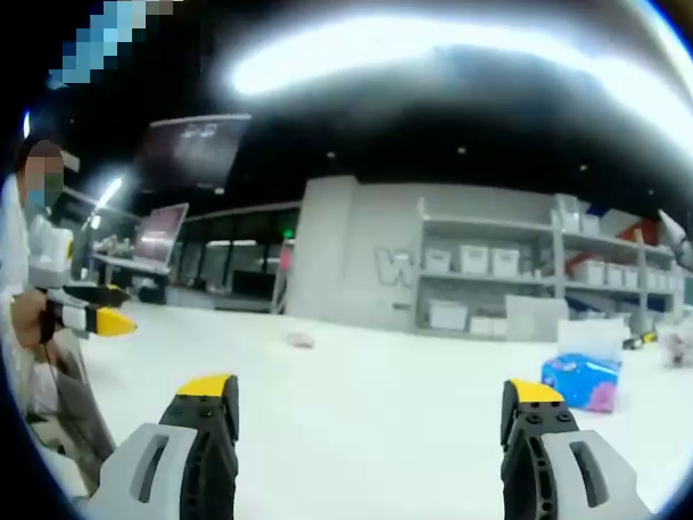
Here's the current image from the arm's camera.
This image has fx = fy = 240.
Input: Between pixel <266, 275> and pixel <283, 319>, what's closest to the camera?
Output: pixel <283, 319>
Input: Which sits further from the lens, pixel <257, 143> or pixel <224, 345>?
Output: pixel <257, 143>
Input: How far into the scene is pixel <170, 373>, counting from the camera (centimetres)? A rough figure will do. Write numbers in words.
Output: twenty-one centimetres
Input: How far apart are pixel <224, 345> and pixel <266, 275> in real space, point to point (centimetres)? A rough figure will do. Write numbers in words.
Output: three hundred nine centimetres
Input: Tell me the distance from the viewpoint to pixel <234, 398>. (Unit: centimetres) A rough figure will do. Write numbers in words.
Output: nine centimetres
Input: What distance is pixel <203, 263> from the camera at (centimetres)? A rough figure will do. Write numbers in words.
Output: three hundred eighty-four centimetres
